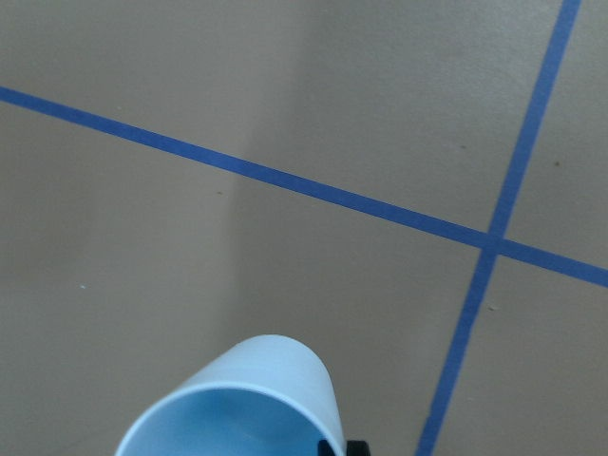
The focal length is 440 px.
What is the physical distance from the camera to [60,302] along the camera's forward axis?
0.31 m

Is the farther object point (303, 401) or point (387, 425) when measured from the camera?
point (387, 425)

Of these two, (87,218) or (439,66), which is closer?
(439,66)

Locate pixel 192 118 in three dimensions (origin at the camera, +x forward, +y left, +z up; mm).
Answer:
(297, 76, 73)

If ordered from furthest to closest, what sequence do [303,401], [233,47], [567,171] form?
1. [233,47]
2. [567,171]
3. [303,401]

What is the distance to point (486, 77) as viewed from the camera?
267 millimetres

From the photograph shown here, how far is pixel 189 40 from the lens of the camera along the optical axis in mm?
298

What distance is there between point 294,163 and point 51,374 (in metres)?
0.23

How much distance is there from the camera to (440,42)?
271mm

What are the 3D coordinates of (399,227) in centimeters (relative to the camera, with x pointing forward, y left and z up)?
(27.6, -6.0, -0.1)

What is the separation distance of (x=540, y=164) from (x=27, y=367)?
376mm

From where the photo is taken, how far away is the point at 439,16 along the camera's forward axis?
0.27 metres

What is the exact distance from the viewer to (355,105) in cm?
28.0

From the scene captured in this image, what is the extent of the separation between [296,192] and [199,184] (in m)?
0.07

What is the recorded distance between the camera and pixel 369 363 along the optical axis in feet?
0.92

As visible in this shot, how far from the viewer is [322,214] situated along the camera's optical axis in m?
0.28

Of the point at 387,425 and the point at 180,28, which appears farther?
the point at 180,28

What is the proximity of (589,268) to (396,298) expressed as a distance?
11.4cm

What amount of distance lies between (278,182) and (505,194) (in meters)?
0.14

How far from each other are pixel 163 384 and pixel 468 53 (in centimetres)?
29.4

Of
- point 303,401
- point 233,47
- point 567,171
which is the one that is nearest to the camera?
point 303,401

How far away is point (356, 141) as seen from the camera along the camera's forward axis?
0.28m

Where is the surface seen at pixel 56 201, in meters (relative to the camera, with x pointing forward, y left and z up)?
(0.314, 0.178, 0.018)
